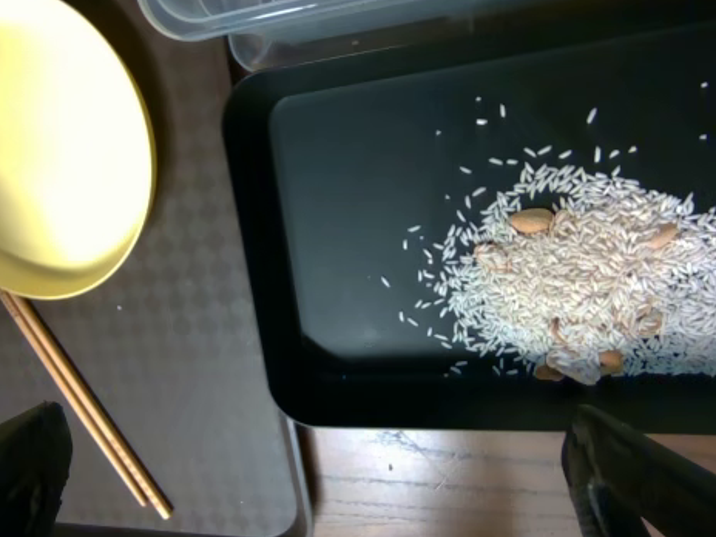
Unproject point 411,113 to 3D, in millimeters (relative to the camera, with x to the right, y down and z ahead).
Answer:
(26, -79, 258)

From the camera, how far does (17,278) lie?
0.314 m

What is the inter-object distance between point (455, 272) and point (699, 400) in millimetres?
133

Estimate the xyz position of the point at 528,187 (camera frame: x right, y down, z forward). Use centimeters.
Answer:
(8.4, -4.0, 25.8)

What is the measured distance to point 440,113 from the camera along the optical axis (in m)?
0.256

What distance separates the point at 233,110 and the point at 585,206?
18.0 cm

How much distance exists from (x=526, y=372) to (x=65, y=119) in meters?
0.309

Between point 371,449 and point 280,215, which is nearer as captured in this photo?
point 280,215

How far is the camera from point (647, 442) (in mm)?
81

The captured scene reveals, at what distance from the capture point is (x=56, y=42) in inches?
10.87

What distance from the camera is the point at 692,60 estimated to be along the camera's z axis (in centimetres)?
23.2

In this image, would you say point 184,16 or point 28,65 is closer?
point 184,16

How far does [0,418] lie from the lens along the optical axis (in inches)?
14.45

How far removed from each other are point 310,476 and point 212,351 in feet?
0.352

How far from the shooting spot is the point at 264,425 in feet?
1.066

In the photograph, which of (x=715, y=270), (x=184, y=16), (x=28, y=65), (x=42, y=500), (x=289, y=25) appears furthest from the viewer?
(x=28, y=65)

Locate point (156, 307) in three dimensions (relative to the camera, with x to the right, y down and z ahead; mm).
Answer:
(-132, 26, 316)

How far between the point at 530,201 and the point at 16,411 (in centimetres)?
39.2

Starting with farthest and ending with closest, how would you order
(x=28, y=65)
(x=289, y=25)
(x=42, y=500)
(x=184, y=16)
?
(x=28, y=65) > (x=289, y=25) > (x=184, y=16) > (x=42, y=500)

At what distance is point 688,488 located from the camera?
70 millimetres

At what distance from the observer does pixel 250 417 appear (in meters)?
0.326

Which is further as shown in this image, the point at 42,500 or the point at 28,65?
the point at 28,65

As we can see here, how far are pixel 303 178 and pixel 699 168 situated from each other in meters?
0.190
